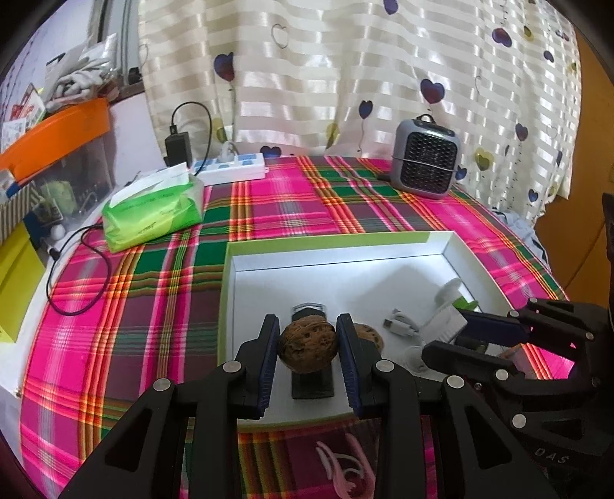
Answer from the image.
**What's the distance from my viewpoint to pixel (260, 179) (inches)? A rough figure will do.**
15 inches

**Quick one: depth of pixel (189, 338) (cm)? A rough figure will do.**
16 centimetres

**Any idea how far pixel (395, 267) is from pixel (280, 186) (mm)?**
226 millimetres

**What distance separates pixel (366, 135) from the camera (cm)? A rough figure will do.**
47 centimetres

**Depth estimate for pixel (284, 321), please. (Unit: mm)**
181 millimetres

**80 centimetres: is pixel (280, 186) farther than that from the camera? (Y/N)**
N

